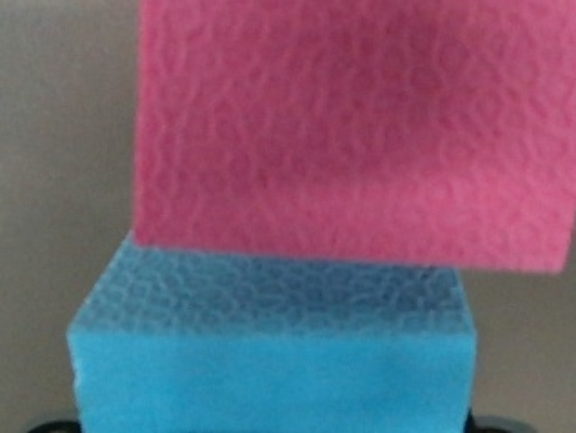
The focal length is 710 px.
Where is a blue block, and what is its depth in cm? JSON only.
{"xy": [198, 350], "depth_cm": 10.4}
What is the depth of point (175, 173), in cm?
8.1
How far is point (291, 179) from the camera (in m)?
0.08
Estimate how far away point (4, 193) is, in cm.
15.2
